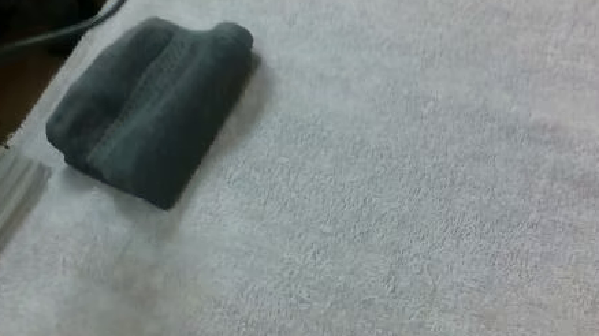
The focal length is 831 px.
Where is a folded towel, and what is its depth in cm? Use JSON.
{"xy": [151, 106], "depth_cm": 62.5}
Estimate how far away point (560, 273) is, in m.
0.483
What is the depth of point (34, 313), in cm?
64.4
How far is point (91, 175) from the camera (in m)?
0.673
